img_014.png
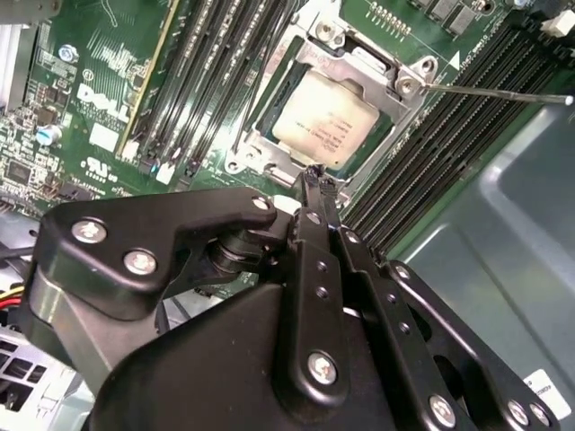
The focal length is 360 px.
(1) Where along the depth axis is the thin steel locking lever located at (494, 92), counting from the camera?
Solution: 128mm
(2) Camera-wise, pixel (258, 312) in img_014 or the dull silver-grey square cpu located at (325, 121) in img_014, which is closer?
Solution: pixel (258, 312) in img_014
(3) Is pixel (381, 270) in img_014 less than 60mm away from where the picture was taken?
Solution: nope
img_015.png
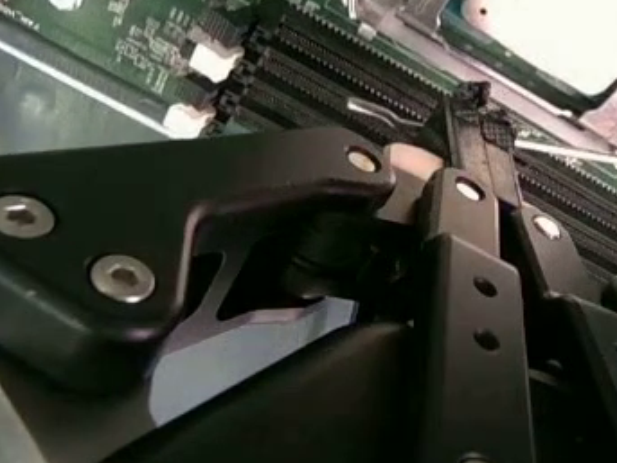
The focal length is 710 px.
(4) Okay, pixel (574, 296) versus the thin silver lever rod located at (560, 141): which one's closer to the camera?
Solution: pixel (574, 296)
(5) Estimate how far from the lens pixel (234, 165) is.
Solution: 98mm
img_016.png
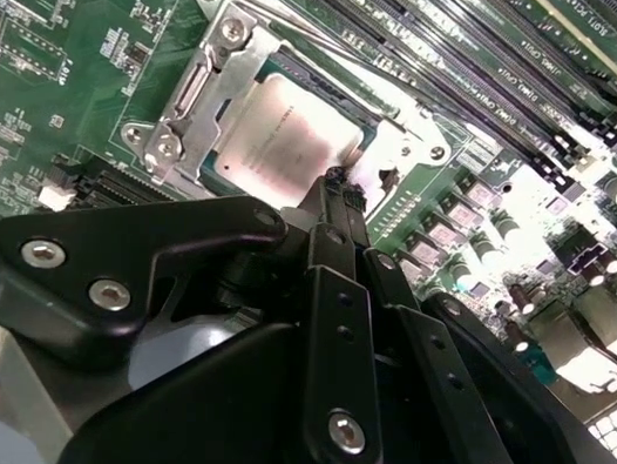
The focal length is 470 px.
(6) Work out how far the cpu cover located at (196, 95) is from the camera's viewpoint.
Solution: 152mm
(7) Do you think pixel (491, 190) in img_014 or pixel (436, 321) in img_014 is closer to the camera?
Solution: pixel (436, 321) in img_014
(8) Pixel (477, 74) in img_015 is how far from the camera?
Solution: 162mm
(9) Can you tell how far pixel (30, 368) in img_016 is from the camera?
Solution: 65mm
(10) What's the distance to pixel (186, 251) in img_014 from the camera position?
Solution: 95mm
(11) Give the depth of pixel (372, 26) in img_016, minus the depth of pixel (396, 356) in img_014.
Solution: 70mm
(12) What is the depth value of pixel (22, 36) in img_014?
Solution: 155mm
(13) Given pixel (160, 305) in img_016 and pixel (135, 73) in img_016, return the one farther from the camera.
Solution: pixel (135, 73) in img_016
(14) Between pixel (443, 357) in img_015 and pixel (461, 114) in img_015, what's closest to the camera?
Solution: pixel (443, 357) in img_015
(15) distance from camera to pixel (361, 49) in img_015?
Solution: 168mm
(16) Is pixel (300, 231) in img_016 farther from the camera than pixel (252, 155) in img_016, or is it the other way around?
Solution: pixel (252, 155) in img_016
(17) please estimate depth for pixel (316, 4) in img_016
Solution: 142mm
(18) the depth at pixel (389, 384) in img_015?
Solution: 81mm
